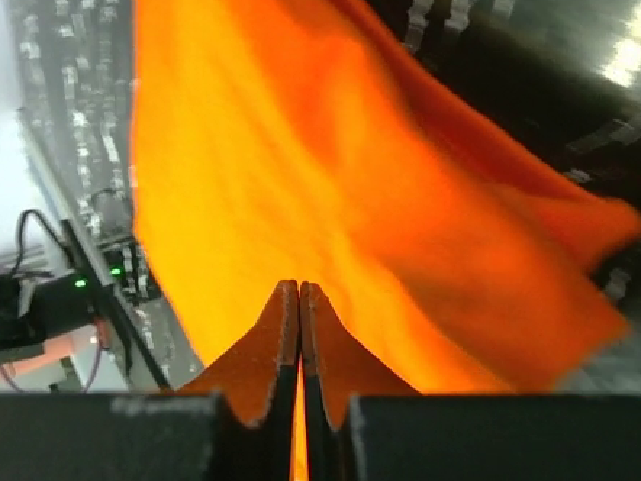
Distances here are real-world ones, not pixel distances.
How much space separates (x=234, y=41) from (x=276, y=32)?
1.5 centimetres

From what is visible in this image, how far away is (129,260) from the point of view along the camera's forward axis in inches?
19.11

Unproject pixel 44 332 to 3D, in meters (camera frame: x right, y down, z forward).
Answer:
(-0.293, 0.097, 0.596)

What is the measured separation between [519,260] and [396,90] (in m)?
0.04

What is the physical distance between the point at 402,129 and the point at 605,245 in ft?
0.15

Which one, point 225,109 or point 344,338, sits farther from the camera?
point 225,109

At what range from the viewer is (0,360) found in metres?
0.57

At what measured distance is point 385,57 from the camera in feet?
0.48

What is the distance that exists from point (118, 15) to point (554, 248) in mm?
314

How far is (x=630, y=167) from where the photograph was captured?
0.385 ft

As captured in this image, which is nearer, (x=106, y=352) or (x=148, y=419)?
(x=148, y=419)

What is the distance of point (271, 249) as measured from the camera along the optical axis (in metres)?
0.19

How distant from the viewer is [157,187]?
0.27 metres

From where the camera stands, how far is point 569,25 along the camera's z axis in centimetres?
11.8

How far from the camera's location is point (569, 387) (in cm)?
14.8

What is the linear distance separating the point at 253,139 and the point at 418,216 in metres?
0.07

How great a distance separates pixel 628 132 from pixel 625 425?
99 mm

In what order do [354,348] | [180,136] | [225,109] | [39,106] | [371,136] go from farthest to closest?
[39,106], [180,136], [225,109], [371,136], [354,348]

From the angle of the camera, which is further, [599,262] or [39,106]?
[39,106]

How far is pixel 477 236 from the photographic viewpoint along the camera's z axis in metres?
0.11

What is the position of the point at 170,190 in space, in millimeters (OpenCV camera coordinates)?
(-68, -23, 256)

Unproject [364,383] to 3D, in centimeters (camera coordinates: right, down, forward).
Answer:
(0.6, 2.0, 8.3)

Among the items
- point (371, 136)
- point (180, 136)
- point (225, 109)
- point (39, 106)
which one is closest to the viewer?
point (371, 136)
